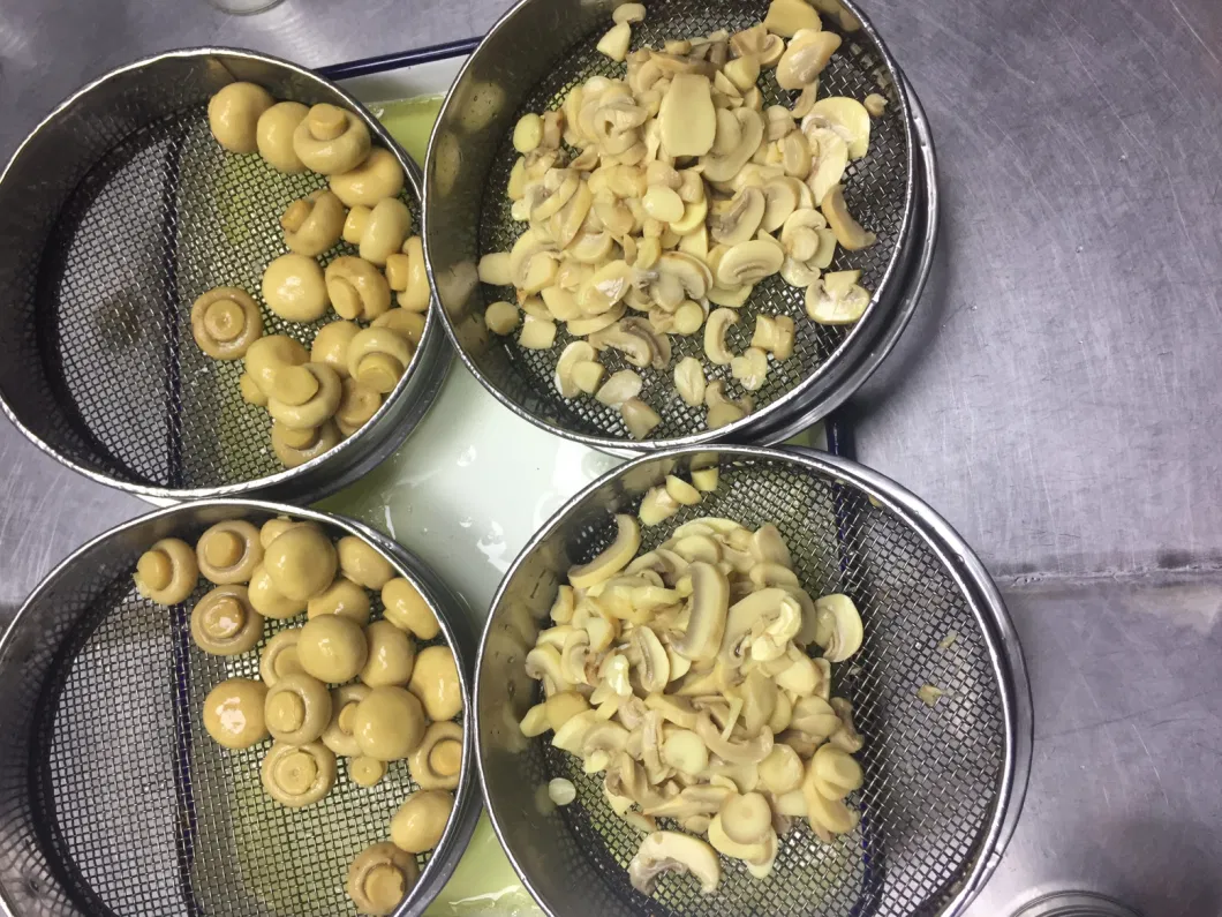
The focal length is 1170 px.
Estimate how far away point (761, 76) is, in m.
0.494
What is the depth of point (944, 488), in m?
0.515
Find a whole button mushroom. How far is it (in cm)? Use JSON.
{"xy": [301, 563], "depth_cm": 47.4}
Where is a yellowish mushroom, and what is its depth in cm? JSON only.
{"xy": [331, 140], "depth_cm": 49.8}
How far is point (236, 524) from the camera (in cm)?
50.1
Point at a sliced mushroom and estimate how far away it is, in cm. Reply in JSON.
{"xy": [704, 614], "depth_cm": 43.9}
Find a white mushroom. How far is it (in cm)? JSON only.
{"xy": [673, 861], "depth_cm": 45.2}
